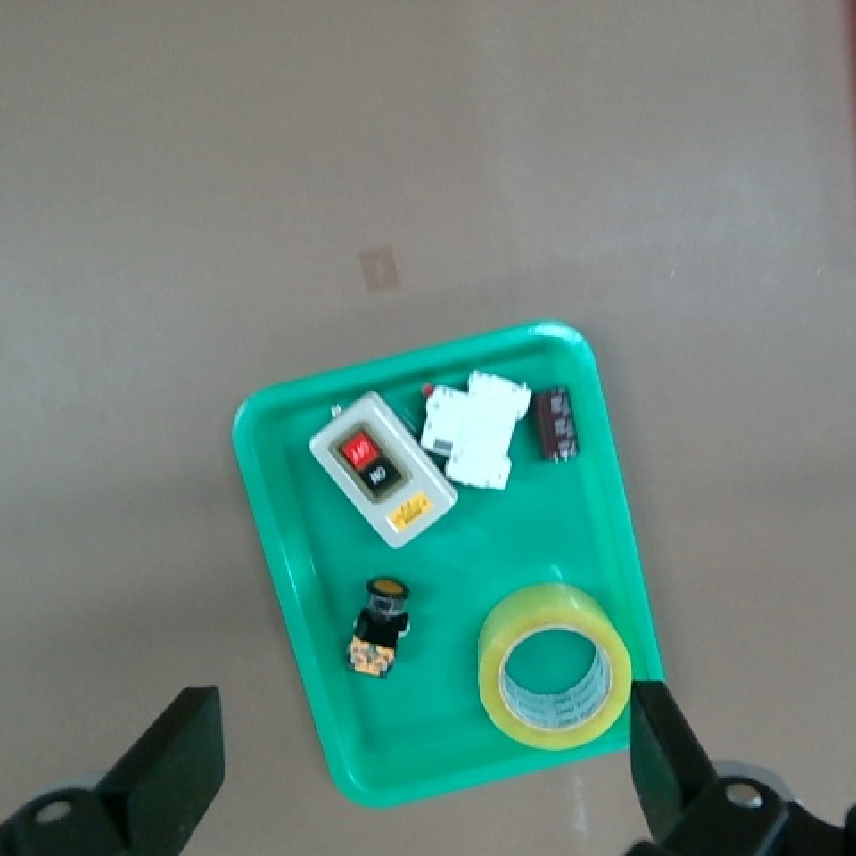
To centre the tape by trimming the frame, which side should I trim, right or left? left
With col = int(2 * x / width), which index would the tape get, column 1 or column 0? column 1
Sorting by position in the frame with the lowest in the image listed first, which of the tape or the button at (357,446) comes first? the tape
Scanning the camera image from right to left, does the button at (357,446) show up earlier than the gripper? no
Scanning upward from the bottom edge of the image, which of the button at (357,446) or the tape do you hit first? the tape
